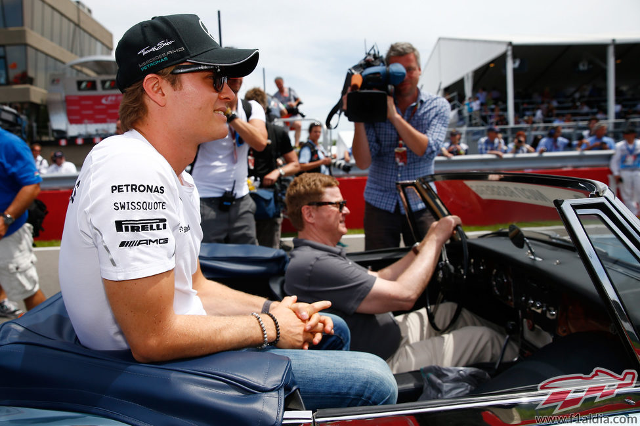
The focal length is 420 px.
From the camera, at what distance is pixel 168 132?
1290 mm

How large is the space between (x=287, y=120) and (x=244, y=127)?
15.8 feet

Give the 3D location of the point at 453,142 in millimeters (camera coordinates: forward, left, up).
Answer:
(10156, -3261, 1726)

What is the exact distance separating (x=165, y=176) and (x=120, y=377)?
0.52 meters

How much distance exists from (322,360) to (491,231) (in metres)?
1.62

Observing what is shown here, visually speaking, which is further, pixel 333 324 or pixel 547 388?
pixel 333 324

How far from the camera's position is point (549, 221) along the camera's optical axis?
1.86m

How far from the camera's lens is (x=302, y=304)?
1.52 meters

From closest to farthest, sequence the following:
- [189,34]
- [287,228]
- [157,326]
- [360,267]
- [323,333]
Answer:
[157,326], [189,34], [323,333], [360,267], [287,228]

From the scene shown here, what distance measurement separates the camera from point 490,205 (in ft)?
7.08

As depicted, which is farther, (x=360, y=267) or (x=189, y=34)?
(x=360, y=267)

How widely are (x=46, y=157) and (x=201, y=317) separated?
57.1ft

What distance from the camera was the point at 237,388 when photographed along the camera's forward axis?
1.02m

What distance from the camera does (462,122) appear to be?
682 inches

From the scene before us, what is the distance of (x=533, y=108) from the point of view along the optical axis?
2041 cm

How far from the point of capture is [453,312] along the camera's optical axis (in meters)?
2.42

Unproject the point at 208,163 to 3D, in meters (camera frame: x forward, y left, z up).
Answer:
(3.06, 0.82, 0.36)

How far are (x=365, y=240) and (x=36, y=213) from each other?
9.10ft

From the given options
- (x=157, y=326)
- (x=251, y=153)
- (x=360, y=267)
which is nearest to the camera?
(x=157, y=326)

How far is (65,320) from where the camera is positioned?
1.25 m

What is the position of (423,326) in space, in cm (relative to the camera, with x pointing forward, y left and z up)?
(233, -58, -63)

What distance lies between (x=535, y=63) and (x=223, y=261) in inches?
913

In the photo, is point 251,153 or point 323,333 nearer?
point 323,333
